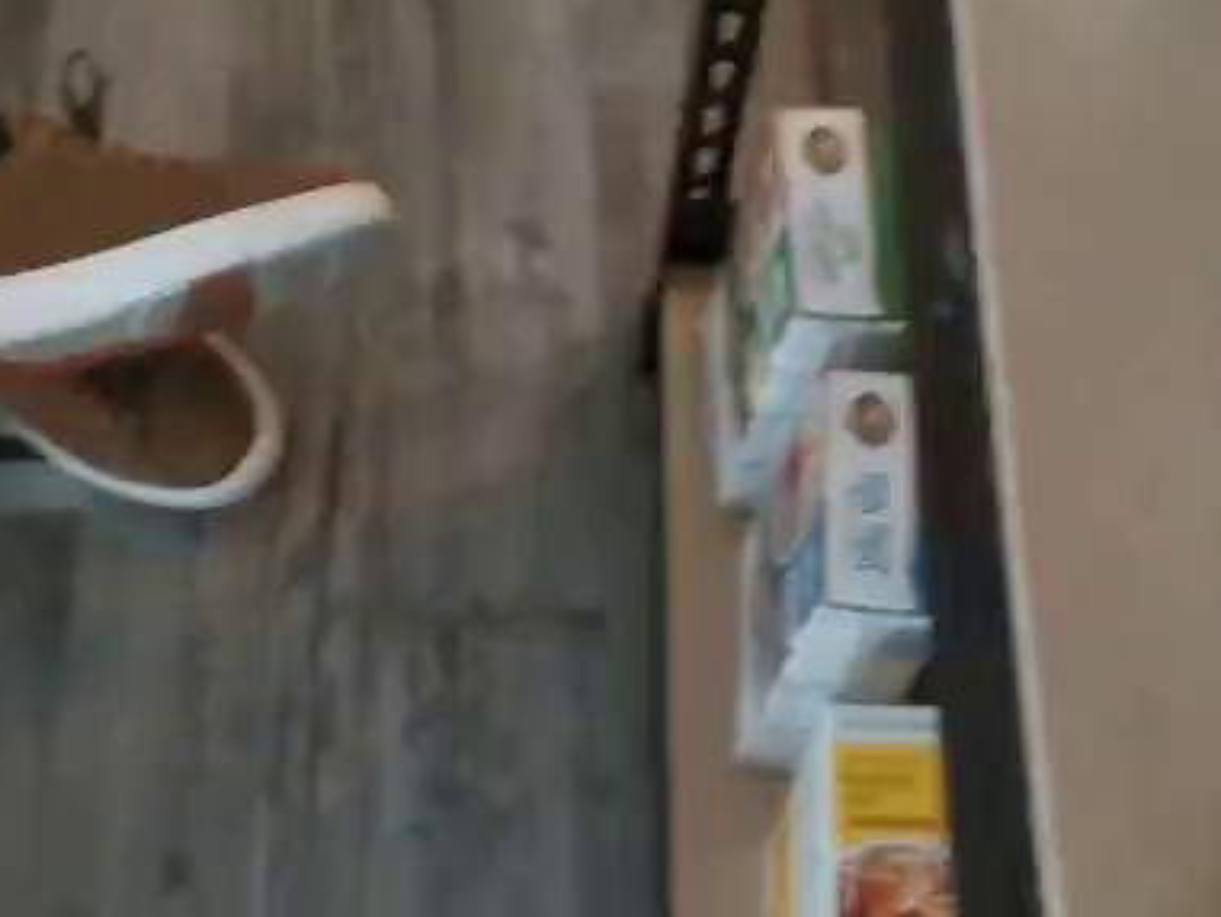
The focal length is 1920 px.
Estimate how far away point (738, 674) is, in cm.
106.6
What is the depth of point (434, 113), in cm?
133.1
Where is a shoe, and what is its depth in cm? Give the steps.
Pixel: (46, 267)
Edge pixels: (66, 128), (127, 354)
Size in the image = √((127 − 66)² + (354 − 128)²) = 234 px
Physical size ≈ 12.4 cm
Distance from the camera = focal length × physical size ÷ size in the image = 1920 × 12.4 ÷ 234 = 101.7 cm
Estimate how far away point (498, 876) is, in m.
1.085
